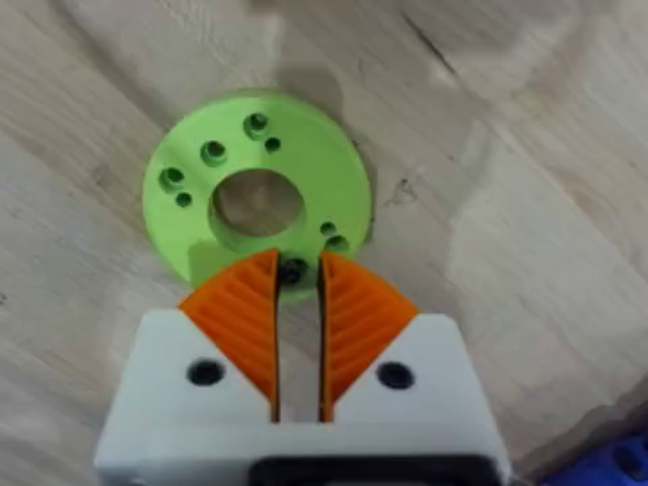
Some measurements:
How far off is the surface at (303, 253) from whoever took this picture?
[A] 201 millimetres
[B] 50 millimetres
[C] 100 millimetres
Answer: A
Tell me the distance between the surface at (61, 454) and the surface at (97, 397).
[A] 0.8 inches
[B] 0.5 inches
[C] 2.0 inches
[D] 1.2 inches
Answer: C
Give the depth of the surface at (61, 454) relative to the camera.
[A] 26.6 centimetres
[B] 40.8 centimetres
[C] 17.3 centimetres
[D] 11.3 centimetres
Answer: A
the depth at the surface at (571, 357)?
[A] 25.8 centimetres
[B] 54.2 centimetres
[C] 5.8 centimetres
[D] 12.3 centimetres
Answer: A
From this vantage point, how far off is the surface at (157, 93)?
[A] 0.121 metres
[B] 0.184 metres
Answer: B
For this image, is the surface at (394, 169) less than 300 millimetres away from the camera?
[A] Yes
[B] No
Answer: A
